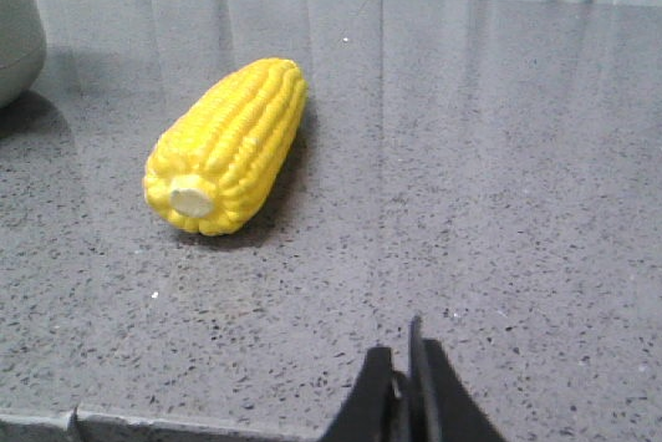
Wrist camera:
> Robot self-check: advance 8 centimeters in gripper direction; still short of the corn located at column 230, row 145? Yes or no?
Yes
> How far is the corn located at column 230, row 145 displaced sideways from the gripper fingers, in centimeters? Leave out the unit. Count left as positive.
7.2
